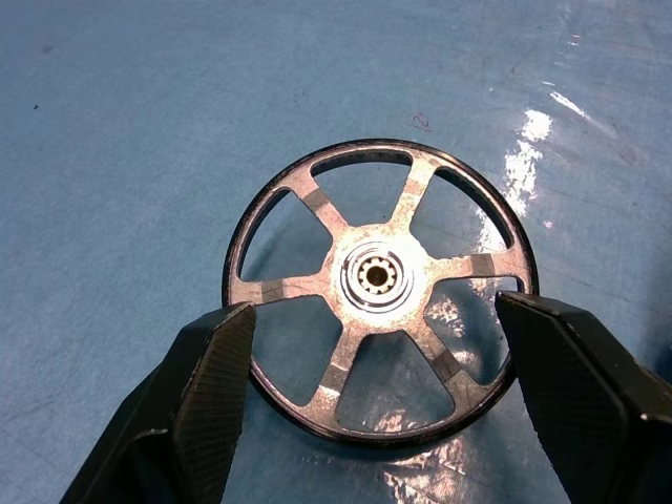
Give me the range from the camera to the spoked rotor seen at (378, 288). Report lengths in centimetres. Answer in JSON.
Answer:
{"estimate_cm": 10.7}
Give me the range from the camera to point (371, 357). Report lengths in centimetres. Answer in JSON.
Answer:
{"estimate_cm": 13.7}
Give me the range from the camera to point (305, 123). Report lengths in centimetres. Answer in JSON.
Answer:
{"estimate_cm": 19.5}
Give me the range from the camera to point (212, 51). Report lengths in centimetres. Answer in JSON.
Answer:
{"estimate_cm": 23.2}
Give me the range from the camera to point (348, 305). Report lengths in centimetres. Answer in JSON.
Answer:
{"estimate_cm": 10.8}
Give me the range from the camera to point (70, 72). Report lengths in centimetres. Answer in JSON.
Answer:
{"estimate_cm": 22.7}
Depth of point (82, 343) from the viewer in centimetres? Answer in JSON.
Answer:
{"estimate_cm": 14.8}
